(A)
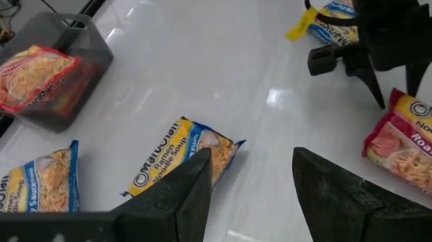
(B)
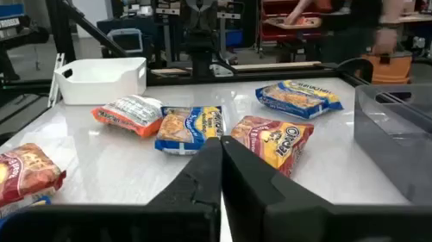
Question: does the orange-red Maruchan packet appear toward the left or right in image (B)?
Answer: left

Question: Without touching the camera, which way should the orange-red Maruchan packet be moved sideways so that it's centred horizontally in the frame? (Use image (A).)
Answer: left

